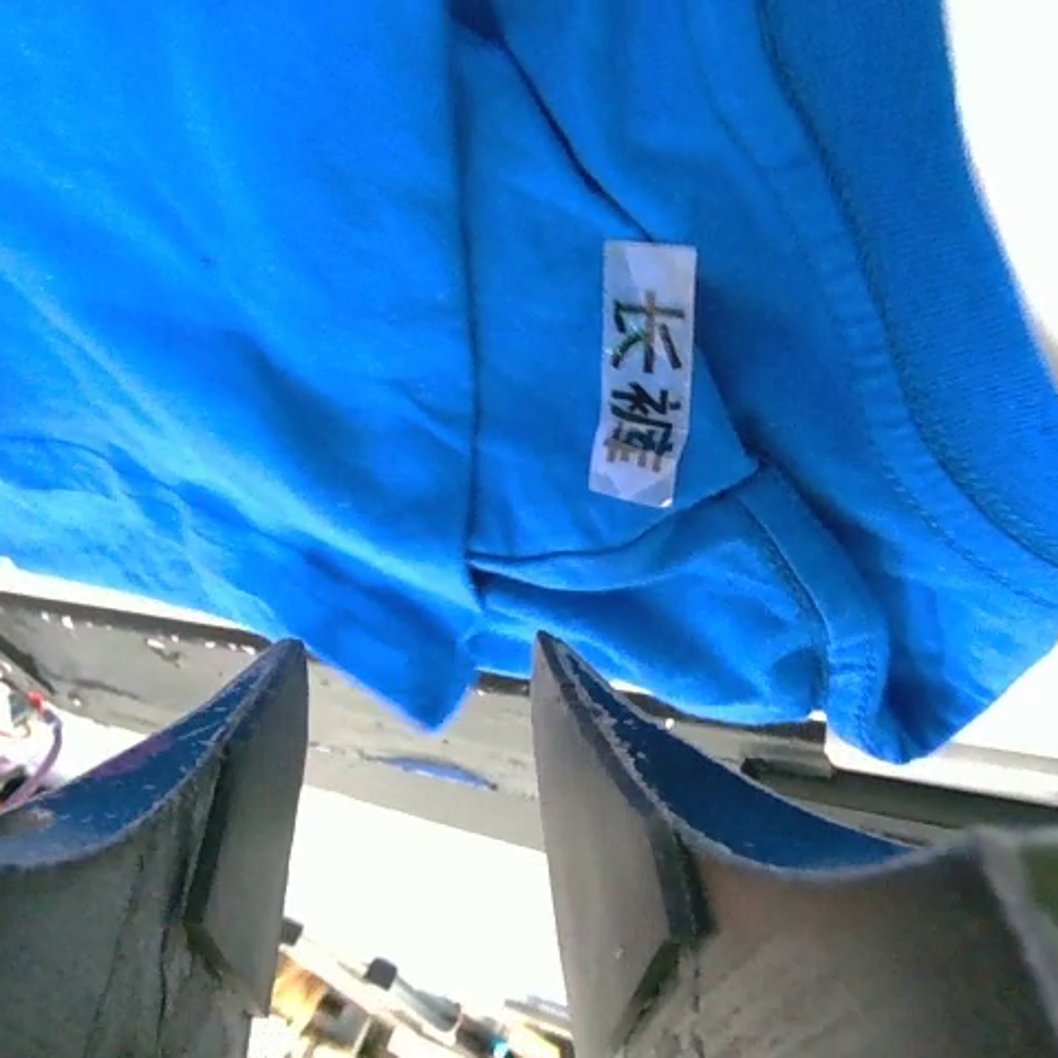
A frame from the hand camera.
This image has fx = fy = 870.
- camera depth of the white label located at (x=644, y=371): 13.0 centimetres
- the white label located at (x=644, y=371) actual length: 3.9 centimetres
